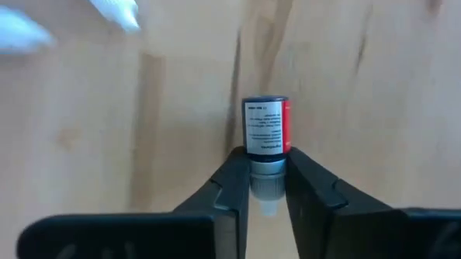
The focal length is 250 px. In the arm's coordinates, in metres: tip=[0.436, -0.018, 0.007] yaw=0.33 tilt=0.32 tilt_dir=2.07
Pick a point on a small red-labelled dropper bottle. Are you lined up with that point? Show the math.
Small red-labelled dropper bottle: pixel (266, 127)
Spot straight below the gripper: (271, 161)
Error right in the image ≈ -0.003 m
Error up in the image ≈ 0.016 m
Image right, in the arm's axes = (cos(yaw), sin(yaw)) = (cos(0.33), sin(0.33)) = (0.946, 0.324)
Image up, in the arm's axes = (-sin(yaw), cos(yaw)) = (-0.324, 0.946)
Move = error right * image right + error up * image up = -0.003 * (0.946, 0.324) + 0.016 * (-0.324, 0.946) = (-0.008, 0.014) m
Goal = tip + move = (0.436, -0.018) + (-0.008, 0.014) = (0.428, -0.004) m
Distance to move = sqrt((-0.008)^2 + 0.014^2) = 0.016 m
Lined up (within 0.02 m)? 0.016 < 0.02, so yes
